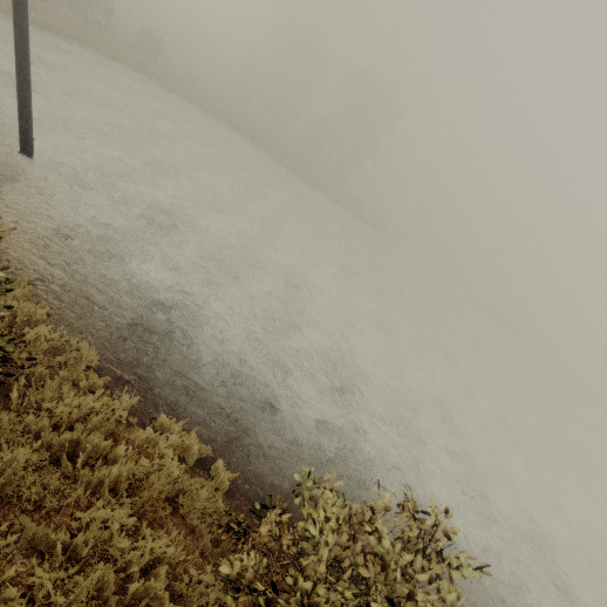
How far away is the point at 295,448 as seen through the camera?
7.01 metres

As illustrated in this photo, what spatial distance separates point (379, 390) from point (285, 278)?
18.5 ft

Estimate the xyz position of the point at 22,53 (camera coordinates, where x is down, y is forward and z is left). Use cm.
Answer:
(-533, 866, 599)

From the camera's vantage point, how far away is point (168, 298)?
28.1ft

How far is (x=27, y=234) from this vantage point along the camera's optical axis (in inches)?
291

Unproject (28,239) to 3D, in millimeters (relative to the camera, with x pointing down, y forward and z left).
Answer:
(-1162, 7298, 5101)

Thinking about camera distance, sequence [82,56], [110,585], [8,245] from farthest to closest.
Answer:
[82,56], [8,245], [110,585]

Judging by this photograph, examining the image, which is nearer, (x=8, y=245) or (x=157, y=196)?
(x=8, y=245)

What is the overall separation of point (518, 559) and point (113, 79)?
29.0 meters

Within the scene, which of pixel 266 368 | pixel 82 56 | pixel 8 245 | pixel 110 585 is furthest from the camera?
pixel 82 56

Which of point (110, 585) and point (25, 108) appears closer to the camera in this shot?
point (110, 585)

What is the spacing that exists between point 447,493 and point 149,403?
7.48 meters

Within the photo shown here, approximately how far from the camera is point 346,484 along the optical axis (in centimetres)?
701

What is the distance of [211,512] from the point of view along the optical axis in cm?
491

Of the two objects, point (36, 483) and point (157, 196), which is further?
point (157, 196)

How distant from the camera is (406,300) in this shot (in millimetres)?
25700

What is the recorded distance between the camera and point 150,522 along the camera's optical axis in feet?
14.5
